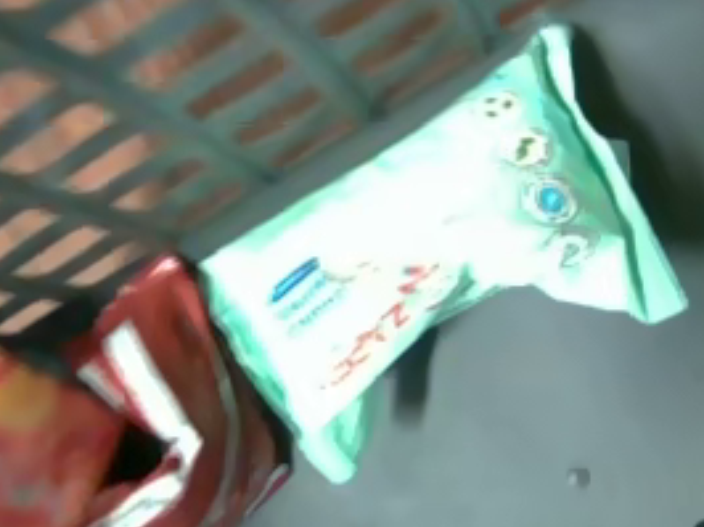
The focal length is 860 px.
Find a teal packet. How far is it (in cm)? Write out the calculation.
Location: (490, 207)
Opposite edges: (240, 358), (620, 166)
Size in the image = √((620 - 240)² + (358 - 166)²) = 426 px
Physical size ≈ 11.3 cm
Depth = focal length × physical size / size in the image = 860 × 11.3 / 426 = 22.8 cm
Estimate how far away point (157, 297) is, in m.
0.262
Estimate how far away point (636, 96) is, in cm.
24.0
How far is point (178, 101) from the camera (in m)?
0.191
